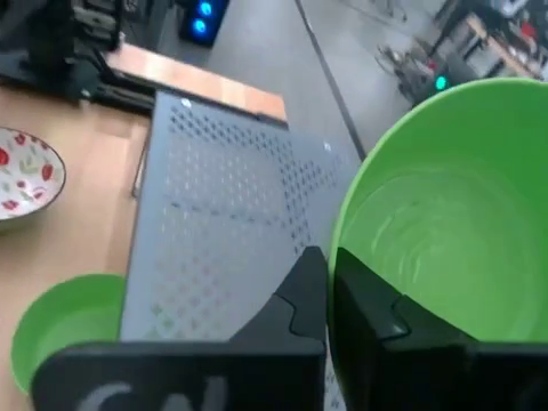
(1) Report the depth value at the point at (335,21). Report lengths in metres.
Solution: 4.22 m
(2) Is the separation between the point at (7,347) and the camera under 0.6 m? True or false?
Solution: true
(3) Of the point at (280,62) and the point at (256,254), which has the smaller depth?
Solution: the point at (256,254)
